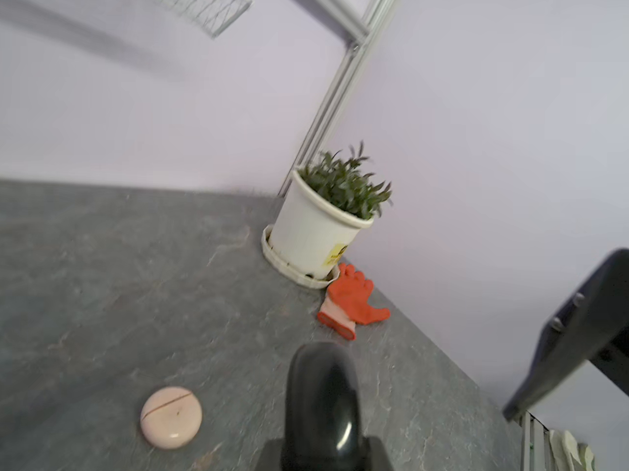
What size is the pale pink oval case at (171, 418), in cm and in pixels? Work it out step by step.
Real size ≈ 4.8 cm
Edges: (141, 418), (201, 418)
Apparent size = 201 − 141 = 60 px
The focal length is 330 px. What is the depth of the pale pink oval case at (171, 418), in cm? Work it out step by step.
Depth = focal length × real size / apparent size = 330 × 4.8 / 60 = 26.4 cm
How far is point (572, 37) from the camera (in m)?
0.565
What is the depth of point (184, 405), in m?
0.291
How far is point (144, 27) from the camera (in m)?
0.450
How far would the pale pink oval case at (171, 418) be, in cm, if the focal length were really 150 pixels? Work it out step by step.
Depth = focal length × real size / apparent size = 150 × 4.8 / 60 = 12.0 cm
